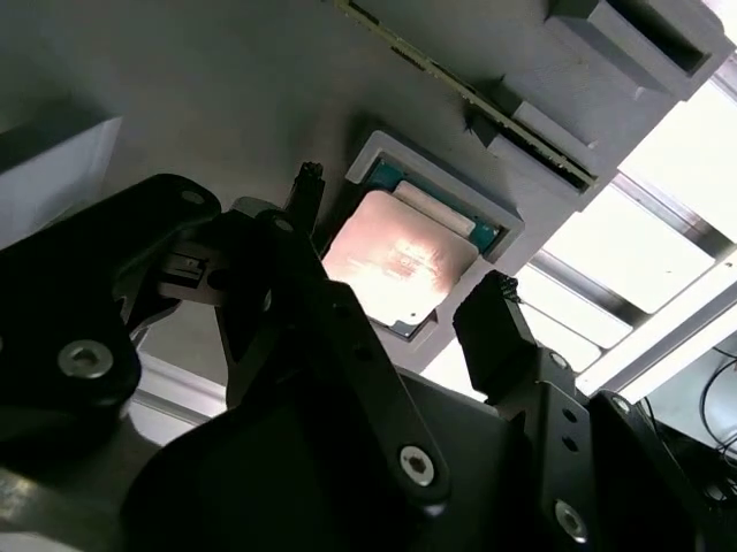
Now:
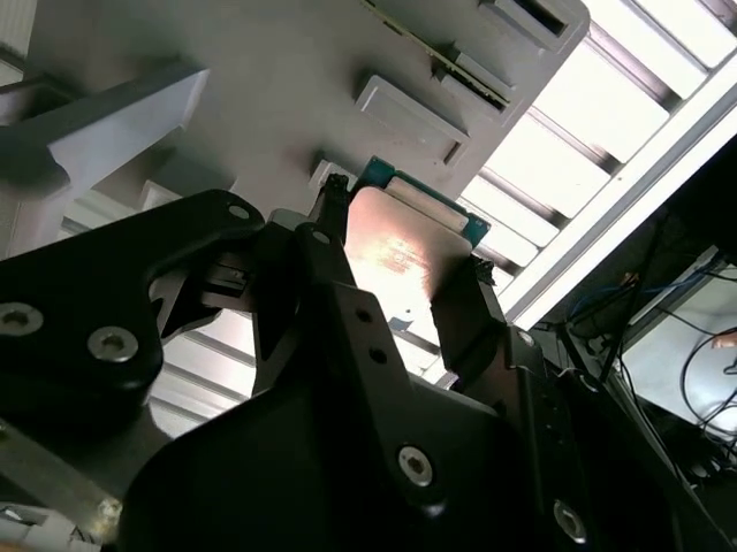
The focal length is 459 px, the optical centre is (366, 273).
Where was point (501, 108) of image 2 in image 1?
[582, 187]
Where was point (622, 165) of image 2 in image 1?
[733, 246]
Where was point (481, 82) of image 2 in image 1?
[553, 146]
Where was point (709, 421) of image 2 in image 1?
[730, 445]
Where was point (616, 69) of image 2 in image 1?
out of view
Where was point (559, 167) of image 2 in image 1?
[643, 250]
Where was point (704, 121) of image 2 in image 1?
out of view
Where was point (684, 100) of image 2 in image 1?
out of view
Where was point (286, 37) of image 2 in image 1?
[239, 69]
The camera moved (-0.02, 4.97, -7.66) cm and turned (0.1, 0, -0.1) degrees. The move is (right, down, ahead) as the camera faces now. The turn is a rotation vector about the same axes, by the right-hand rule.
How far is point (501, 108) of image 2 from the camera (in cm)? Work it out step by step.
Match in image 1: (582, 187)
Lens distortion: small
Without the rotation = (582, 187) rotated by (-0.1, 0, 0.1) degrees = (582, 188)
Parallax in x = 582 − 501 = 81 px
Pixels from centre = 582 − 366 = 216 px
Depth = (focal length × move right − pixels from centre × move ahead) ÷ parallax = (459 × (-0.02) − 216 × (-7.66)) ÷ 81 = (-9.18 − (-1654.56)) ÷ 81 = 1645.38 ÷ 81 = 20.3 cm
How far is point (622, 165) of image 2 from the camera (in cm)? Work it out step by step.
Match in image 1: (733, 246)
Lens distortion: small
Without the rotation = (733, 246) rotated by (-0.1, 0, 0.1) degrees = (733, 247)
Parallax in x = 733 − 622 = 111 px
Pixels from centre = 733 − 366 = 367 px
Depth = (focal length × move right − pixels from centre × move ahead) ÷ parallax = (459 × (-0.02) − 367 × (-7.66)) ÷ 111 = (-9.18 − (-2811.22)) ÷ 111 = 2802.04 ÷ 111 = 25.2 cm
